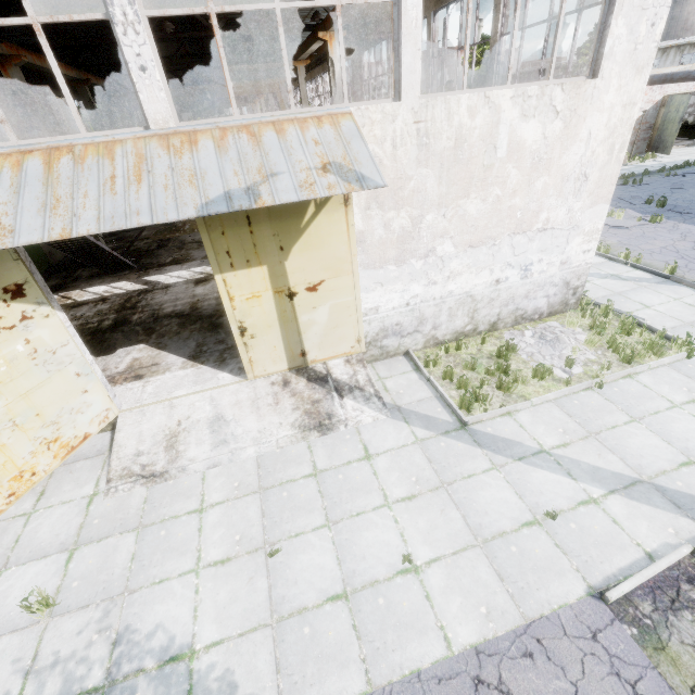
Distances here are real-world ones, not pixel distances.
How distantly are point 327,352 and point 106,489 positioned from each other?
5.03 m

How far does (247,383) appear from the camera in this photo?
26.2 ft

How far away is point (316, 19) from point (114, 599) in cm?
1493

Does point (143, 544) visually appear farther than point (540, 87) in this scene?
No

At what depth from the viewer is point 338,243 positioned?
275 inches

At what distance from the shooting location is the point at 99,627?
4625 millimetres

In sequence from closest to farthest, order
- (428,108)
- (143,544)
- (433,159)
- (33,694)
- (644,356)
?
(33,694) → (143,544) → (428,108) → (433,159) → (644,356)

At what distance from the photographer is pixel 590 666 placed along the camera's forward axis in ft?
12.6

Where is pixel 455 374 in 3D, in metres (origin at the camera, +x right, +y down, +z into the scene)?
(2.54, 0.63, 8.16)

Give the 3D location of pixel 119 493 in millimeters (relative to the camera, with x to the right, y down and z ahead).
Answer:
(-4140, 2658, 6324)

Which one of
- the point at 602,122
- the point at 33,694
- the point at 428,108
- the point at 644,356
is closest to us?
the point at 33,694

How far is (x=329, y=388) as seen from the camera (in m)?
7.83

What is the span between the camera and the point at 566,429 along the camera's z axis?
21.4 feet

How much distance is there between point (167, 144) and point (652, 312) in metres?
12.0

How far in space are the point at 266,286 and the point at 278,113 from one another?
2956mm

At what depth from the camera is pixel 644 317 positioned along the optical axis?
367 inches

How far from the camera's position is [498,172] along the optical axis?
716 cm

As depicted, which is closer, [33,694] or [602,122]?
[33,694]

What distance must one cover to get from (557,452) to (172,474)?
705 cm

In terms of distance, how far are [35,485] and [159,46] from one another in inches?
1124

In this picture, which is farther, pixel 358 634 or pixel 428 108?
pixel 428 108

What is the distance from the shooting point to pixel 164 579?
5.04 metres

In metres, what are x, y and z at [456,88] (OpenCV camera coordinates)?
(3.89, -9.24, 12.40)
